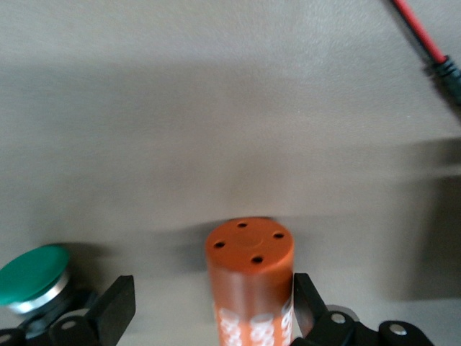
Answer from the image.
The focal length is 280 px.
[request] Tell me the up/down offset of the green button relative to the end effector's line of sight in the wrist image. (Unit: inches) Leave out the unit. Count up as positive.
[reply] 0.4
